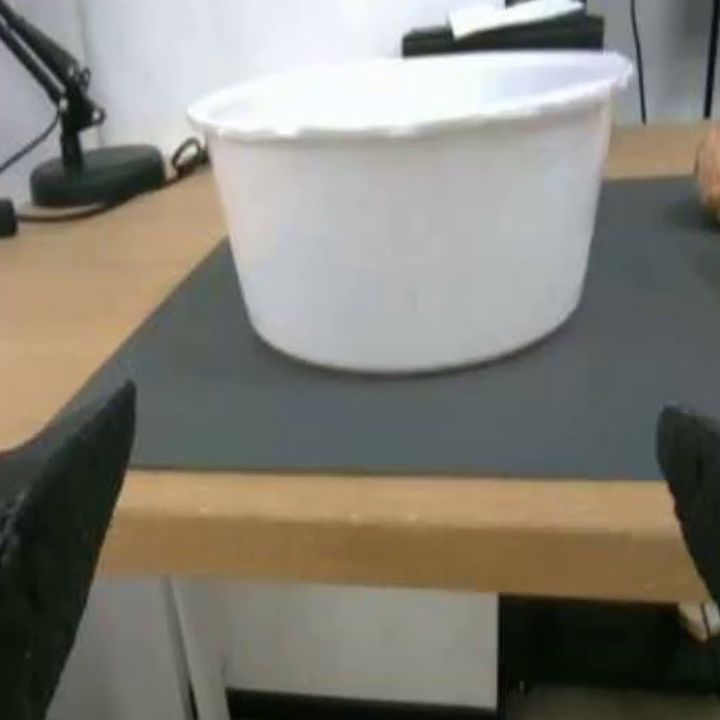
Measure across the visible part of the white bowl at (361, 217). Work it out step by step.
Physical size ≈ 17.6 cm
Opposite edges: (228, 227), (594, 202)
Apparent size = sqrt((594 - 228)^2 + (227 - 202)^2) = 367 px
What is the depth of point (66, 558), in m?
0.10
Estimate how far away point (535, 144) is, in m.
0.28
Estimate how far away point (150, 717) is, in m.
1.22
